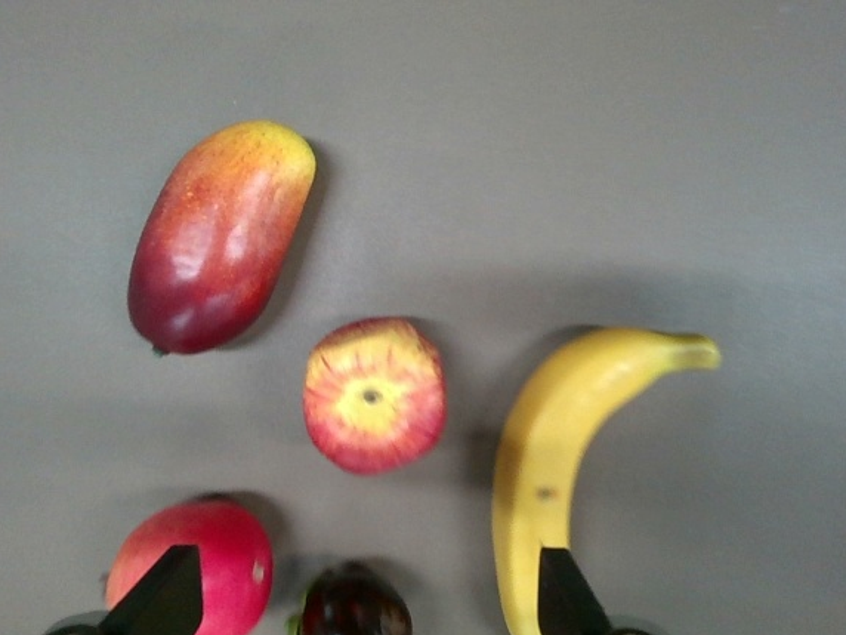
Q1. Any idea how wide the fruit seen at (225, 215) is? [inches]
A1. 2.4 inches

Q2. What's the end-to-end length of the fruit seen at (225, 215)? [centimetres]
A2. 11.3 centimetres

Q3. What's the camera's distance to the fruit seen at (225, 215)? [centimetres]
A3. 25.1 centimetres

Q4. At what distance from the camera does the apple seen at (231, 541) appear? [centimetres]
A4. 27.7 centimetres

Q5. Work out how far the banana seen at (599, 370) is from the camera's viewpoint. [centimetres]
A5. 27.2 centimetres

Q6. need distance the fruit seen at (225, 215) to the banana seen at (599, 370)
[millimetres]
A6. 186 millimetres

